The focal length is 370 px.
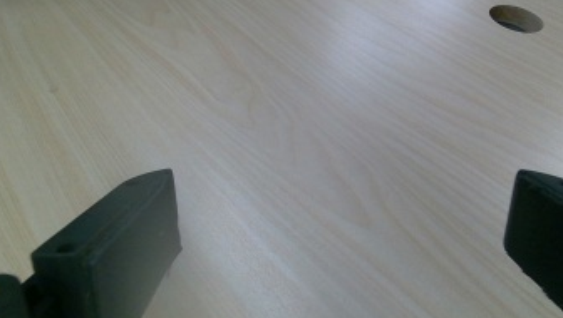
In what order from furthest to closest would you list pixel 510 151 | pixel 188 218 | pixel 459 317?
1. pixel 510 151
2. pixel 188 218
3. pixel 459 317

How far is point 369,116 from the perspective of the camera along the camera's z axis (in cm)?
24.0

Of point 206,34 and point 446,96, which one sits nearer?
point 446,96

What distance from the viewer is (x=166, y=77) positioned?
0.858ft

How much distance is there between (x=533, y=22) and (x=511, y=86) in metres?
0.122

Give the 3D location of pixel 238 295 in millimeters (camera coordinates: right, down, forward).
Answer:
(-19, 62, 166)

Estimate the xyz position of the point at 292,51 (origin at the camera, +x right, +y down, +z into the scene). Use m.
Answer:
(0.009, -0.084, 0.285)

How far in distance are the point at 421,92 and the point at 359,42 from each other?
72 millimetres

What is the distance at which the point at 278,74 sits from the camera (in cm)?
26.6

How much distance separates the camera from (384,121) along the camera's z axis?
23.7cm

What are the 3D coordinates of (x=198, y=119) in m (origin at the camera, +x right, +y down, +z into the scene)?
(-0.052, -0.025, 0.236)

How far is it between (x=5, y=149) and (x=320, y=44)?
0.725 ft

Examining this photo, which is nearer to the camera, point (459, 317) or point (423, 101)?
point (459, 317)

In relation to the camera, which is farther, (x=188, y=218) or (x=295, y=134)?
(x=295, y=134)

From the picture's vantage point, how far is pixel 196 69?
0.268 metres

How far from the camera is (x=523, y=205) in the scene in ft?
0.259

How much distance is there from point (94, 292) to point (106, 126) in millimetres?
188

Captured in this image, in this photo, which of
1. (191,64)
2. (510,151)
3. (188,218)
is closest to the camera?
(188,218)

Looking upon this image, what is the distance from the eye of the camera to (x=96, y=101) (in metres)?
0.246

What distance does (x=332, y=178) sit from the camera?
20.7cm

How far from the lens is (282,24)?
30.9 cm

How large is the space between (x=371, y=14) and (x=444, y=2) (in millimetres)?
82

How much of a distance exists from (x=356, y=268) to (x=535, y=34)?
0.288 metres
